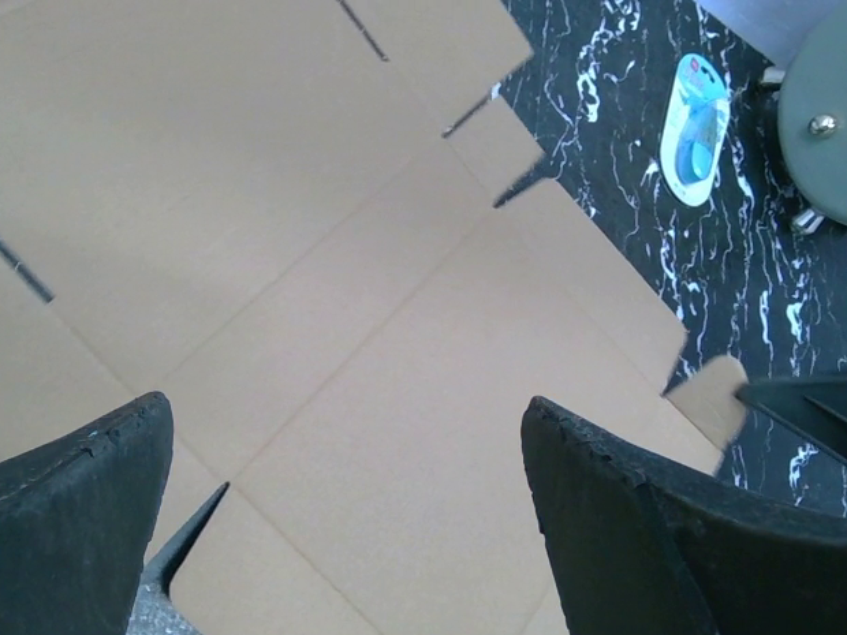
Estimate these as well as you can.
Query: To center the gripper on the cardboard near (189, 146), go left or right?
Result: Left
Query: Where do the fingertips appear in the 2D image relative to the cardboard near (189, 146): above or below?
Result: Below
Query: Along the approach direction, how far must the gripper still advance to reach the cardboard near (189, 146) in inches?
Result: About 7.6in
